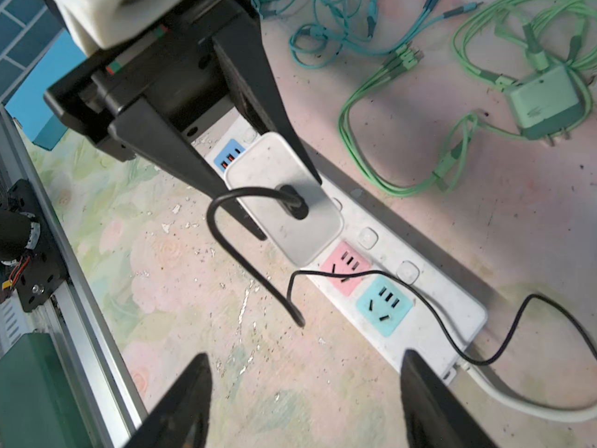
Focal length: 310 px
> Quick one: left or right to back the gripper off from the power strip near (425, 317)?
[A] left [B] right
[A]
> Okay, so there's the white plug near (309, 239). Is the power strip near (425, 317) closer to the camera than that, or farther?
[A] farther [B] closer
[A]
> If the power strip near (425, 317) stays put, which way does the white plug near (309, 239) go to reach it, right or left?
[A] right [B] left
[A]
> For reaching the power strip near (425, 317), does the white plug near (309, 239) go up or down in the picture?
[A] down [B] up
[A]
